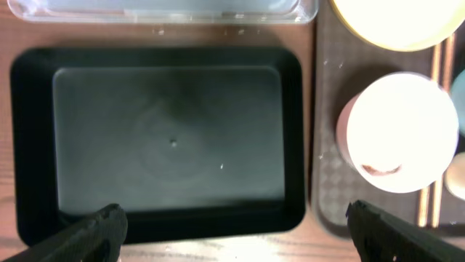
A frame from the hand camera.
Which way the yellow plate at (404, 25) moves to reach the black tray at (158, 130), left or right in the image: left.
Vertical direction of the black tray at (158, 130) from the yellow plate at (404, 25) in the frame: down
